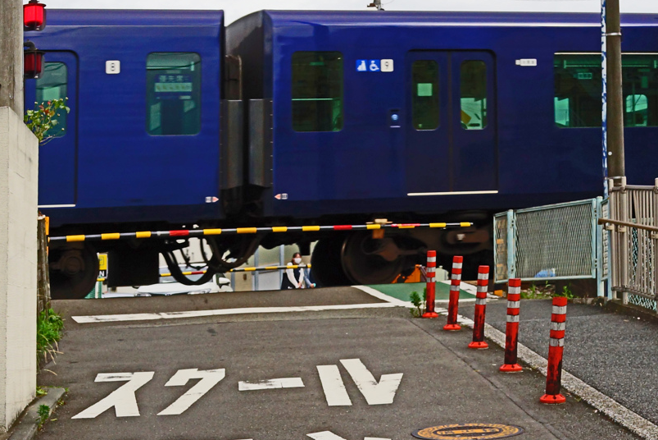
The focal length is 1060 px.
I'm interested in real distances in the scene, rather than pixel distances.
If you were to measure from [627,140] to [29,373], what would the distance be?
10.2 metres

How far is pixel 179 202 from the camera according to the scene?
48.1 feet

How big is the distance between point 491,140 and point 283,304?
383cm

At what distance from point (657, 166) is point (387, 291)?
453cm

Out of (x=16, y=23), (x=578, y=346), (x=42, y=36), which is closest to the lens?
(x=16, y=23)

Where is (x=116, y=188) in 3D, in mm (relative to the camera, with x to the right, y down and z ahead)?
(-2879, -427, 14499)

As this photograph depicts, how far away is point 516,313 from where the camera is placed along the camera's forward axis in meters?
9.15

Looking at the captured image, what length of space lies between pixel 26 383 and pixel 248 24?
8.25 metres

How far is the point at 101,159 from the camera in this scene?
14423 millimetres

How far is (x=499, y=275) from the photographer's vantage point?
51.0 feet

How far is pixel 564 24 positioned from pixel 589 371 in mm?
7804

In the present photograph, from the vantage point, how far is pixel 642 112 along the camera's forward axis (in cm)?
1576

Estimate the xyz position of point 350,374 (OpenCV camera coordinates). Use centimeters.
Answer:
(19, 137, 944)

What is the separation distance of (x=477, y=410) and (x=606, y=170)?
7.18m

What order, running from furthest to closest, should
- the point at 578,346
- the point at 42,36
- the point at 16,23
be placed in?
1. the point at 42,36
2. the point at 578,346
3. the point at 16,23

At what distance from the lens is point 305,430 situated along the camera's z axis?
759 centimetres

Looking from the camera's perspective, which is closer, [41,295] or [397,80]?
[41,295]

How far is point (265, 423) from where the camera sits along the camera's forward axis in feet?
25.6

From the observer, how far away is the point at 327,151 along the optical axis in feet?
48.5

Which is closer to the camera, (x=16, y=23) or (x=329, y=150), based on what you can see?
(x=16, y=23)

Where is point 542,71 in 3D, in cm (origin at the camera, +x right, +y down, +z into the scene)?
(308, -214, 1534)

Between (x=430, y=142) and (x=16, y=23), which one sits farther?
(x=430, y=142)

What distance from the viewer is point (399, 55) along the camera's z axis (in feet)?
49.0
